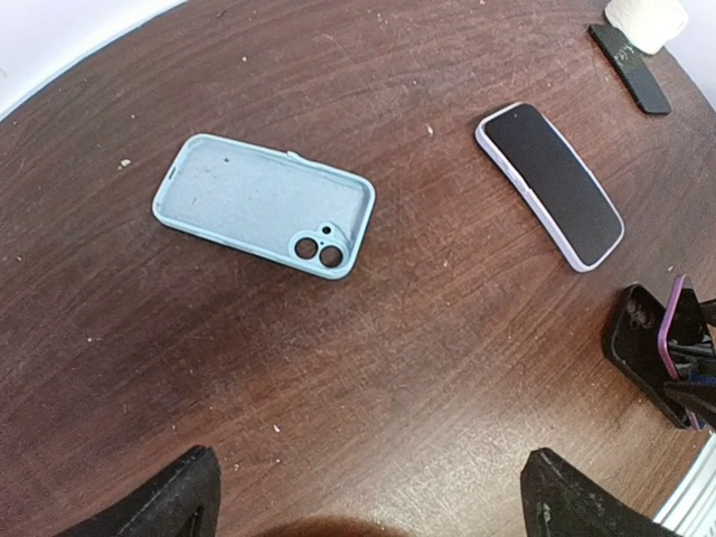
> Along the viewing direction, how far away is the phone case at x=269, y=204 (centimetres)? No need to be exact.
25
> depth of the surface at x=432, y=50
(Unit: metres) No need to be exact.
0.31
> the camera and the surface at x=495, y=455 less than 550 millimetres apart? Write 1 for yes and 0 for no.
1
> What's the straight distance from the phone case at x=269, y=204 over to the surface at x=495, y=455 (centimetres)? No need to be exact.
24
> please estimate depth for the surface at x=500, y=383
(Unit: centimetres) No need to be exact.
25
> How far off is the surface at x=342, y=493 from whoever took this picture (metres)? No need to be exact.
0.22
